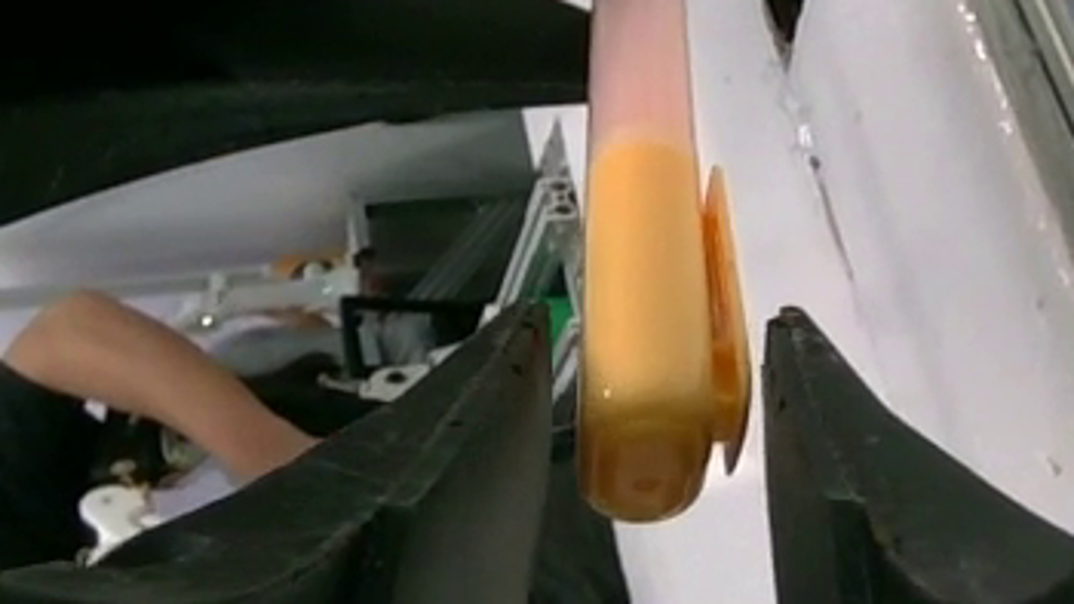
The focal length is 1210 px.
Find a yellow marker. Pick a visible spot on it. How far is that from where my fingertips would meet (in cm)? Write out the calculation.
Where the fingertips would meet: pixel (654, 327), depth ≈ 14.9 cm
Yellow marker: pixel (664, 347), depth ≈ 12.4 cm
Forward = object depth - fingertip depth = 12.4 - 14.9 = -2.5 cm
Right of the fingertips ≈ 0.2 cm
Down from the fingertips ≈ -0.1 cm
Total distance = sqrt(forward^2 + right^2 + down^2) = sqrt((-2.5)^2 + 0.2^2 + (-0.1)^2) = 2.5 cm
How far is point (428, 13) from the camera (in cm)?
20.4
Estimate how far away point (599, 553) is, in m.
1.015
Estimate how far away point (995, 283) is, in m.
0.433
